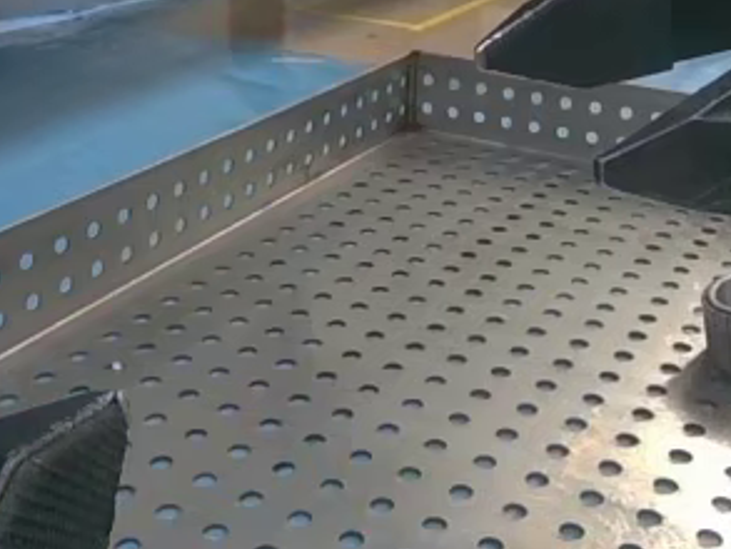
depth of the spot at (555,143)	48.7 centimetres.
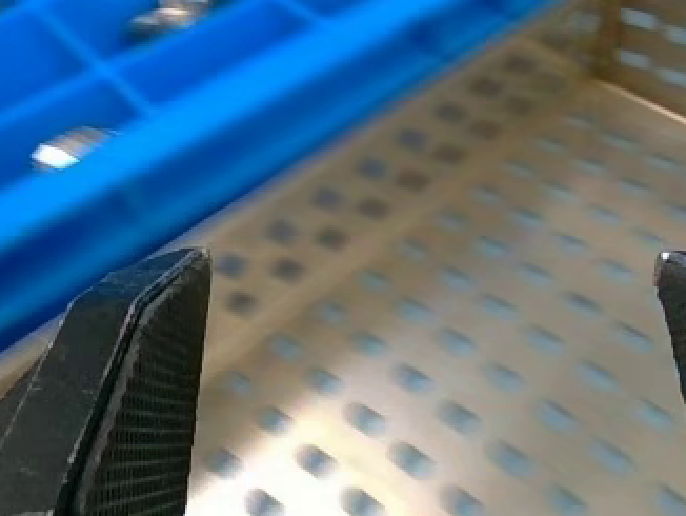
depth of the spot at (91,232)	17.8 centimetres.
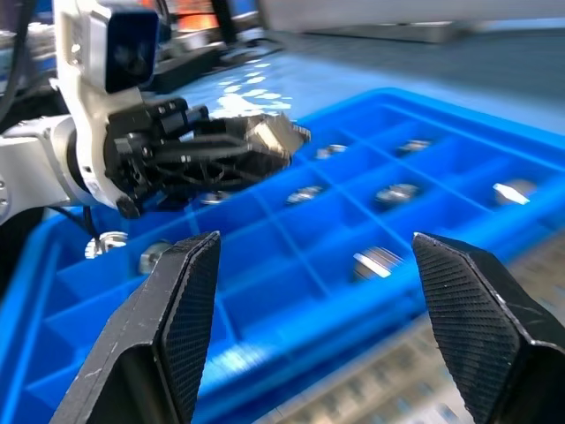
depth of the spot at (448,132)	28.1 centimetres.
